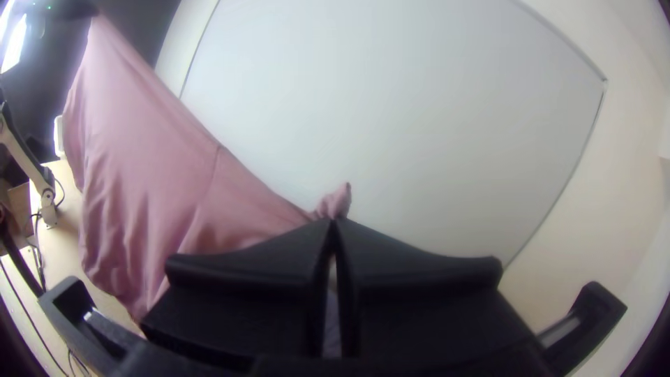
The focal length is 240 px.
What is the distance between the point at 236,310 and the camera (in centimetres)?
3.5

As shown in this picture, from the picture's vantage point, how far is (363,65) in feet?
1.415

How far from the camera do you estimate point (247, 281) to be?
3.7 cm

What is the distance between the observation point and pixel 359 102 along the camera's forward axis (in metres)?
0.443

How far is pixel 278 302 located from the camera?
0.038 metres

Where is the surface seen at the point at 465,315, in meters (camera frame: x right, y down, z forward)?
(0.024, 0.029, 0.033)

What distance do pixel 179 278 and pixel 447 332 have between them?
5.1 centimetres

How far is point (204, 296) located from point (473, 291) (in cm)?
5.5

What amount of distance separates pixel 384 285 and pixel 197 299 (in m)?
0.036

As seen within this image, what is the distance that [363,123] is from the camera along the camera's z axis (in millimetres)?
447

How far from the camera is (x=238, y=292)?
0.122 ft

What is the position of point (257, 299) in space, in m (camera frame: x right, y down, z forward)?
(-0.015, 0.026, 0.038)

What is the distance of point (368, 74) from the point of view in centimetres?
43.0

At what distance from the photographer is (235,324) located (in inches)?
1.24

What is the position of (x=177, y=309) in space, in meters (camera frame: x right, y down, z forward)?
(-0.030, 0.028, 0.031)
